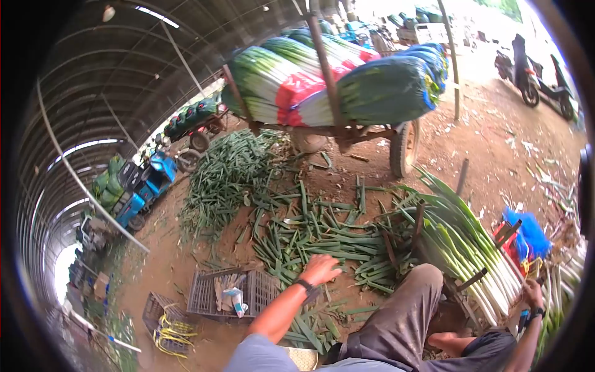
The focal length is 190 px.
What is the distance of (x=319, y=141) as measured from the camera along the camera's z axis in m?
1.710

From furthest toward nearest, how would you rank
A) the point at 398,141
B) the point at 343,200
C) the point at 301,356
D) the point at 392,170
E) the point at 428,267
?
the point at 343,200 > the point at 392,170 > the point at 398,141 > the point at 301,356 > the point at 428,267

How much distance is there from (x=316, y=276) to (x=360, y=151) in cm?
128.4

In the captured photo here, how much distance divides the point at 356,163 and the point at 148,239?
2.824 metres

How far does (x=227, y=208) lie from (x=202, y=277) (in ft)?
2.969

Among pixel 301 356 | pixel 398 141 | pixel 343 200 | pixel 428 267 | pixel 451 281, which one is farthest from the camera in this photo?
pixel 343 200

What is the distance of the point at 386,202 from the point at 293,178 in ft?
2.674

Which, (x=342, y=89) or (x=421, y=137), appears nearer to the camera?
(x=342, y=89)

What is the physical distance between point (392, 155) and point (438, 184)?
1.048 ft

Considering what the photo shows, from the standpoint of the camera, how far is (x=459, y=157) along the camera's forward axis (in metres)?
1.081

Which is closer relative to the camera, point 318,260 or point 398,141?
point 318,260

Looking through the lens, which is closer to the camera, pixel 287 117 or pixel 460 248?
pixel 460 248

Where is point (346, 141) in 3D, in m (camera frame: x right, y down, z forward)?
(0.170, -0.202, 0.728)

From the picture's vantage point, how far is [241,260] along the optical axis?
4.120ft

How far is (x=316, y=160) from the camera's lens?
1.691 meters

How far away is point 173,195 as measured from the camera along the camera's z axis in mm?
2507

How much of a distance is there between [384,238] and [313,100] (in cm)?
79.8

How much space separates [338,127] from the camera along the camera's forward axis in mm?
724

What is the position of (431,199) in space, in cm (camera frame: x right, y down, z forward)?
(68.2, 4.0, 85.2)

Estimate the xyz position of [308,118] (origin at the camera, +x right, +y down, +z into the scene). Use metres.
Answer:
(0.021, -0.354, 0.864)

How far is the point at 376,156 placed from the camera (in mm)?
1452

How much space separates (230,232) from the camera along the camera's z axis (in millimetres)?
1468

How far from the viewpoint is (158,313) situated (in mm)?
930
